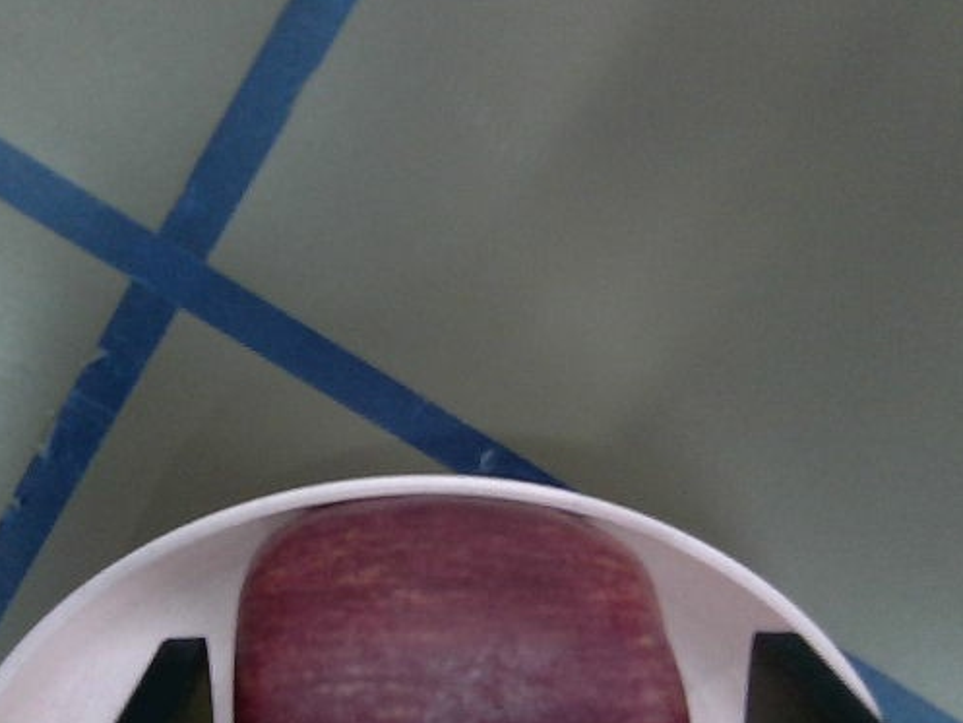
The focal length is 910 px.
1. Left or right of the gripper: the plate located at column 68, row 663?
That's left.
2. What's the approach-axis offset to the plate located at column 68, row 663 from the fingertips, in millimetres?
9 millimetres forward.
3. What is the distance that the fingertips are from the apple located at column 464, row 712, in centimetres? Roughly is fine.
My estimate: 4 centimetres.
